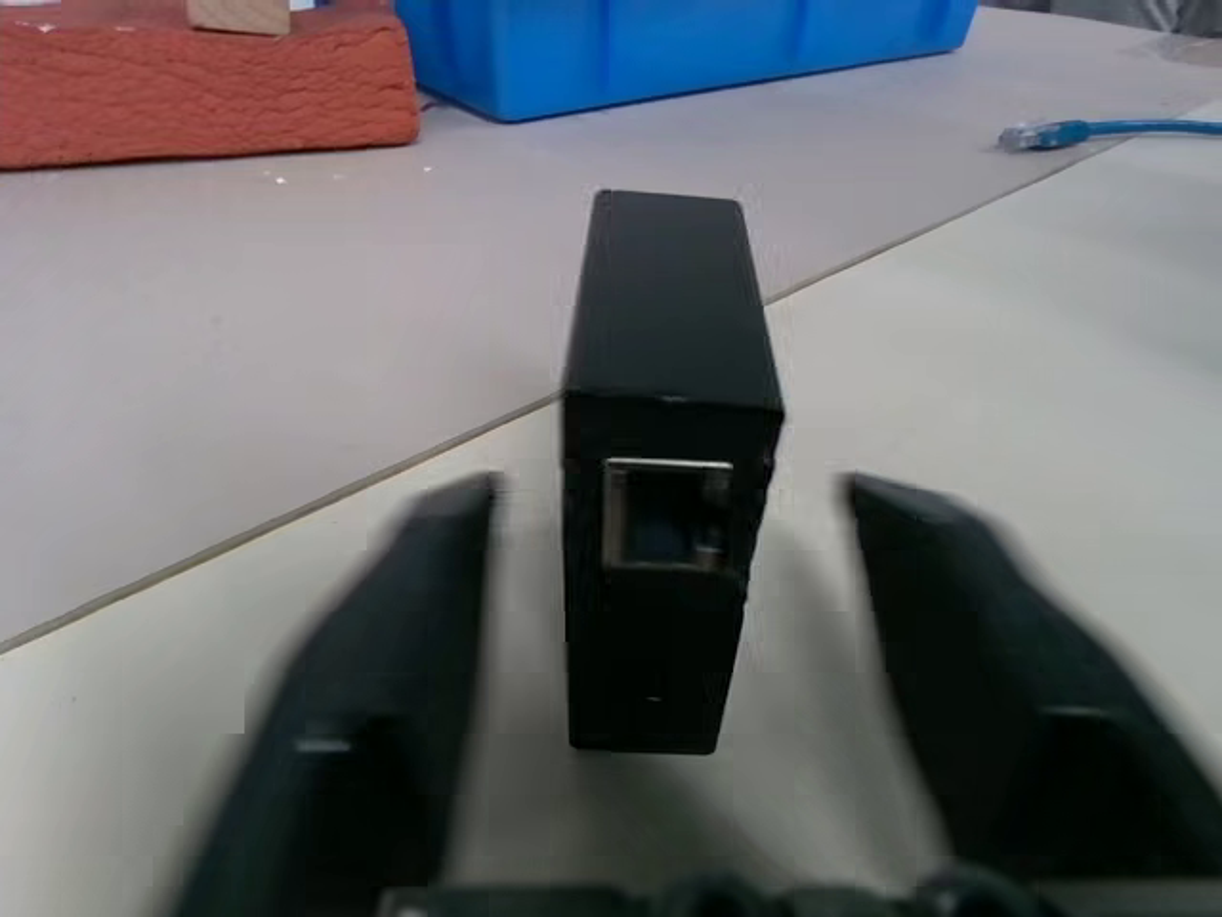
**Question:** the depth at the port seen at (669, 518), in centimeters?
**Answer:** about 7.9 centimeters

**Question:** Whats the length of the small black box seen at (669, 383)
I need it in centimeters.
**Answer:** about 7.5 centimeters

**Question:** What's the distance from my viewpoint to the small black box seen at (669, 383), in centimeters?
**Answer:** about 7.1 centimeters

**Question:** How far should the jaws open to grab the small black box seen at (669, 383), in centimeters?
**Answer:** about 2.0 centimeters

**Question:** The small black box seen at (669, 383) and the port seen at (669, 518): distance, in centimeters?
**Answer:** about 1.6 centimeters

